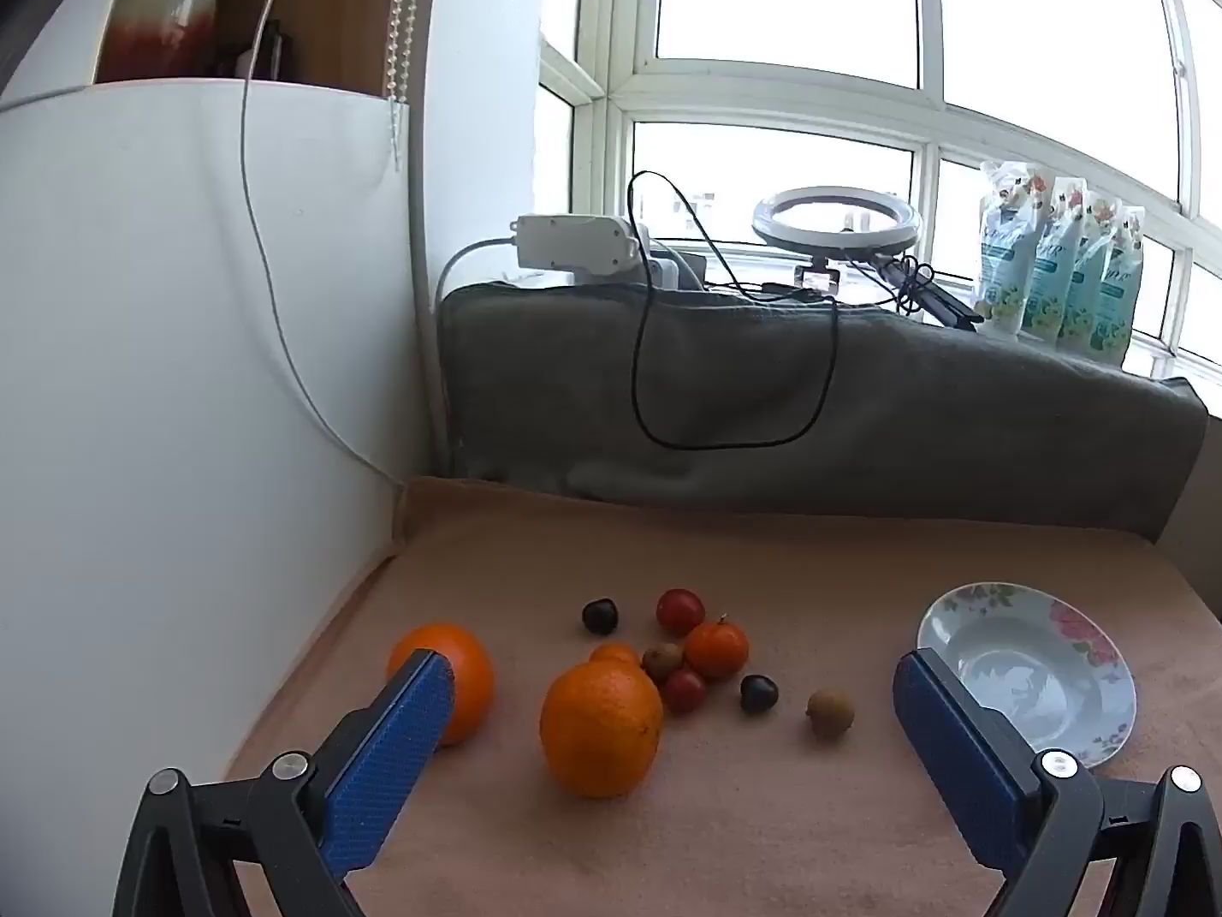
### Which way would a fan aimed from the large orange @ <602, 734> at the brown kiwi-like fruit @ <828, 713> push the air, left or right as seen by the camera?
right

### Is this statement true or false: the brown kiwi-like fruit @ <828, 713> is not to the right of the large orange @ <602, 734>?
false

